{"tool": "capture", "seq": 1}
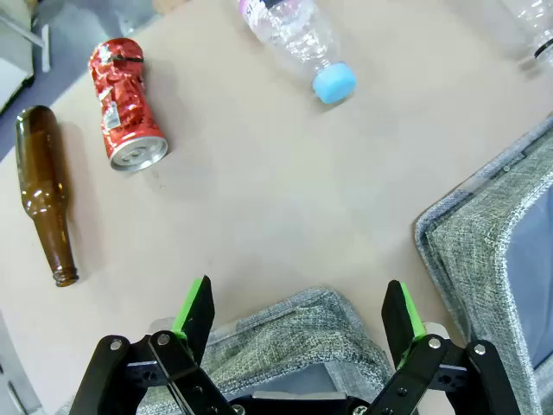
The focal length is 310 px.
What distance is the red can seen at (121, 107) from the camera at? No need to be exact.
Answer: 23 cm
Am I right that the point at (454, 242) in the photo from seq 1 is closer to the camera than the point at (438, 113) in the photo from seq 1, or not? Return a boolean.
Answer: true
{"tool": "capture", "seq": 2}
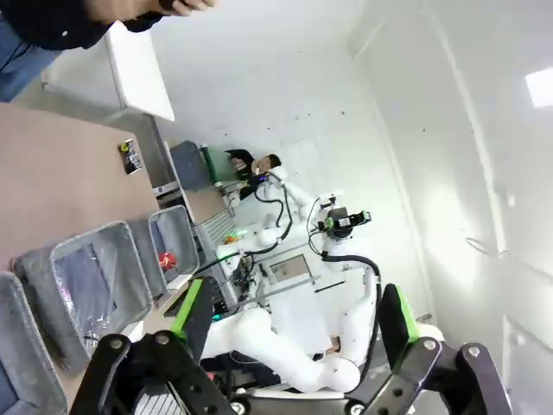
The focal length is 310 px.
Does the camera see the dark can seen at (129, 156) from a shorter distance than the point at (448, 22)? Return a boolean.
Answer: true
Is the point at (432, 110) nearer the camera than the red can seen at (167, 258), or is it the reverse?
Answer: the red can seen at (167, 258)
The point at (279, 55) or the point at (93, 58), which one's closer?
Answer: the point at (93, 58)
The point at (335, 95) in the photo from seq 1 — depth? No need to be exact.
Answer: 22 cm
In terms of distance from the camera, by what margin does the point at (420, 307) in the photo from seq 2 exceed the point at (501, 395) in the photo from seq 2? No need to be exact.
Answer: 343 cm
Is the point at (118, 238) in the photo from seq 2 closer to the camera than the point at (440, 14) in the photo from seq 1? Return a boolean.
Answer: false
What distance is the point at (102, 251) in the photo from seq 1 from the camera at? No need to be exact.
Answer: 27 cm
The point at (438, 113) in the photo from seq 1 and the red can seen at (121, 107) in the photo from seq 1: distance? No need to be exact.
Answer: 26 cm
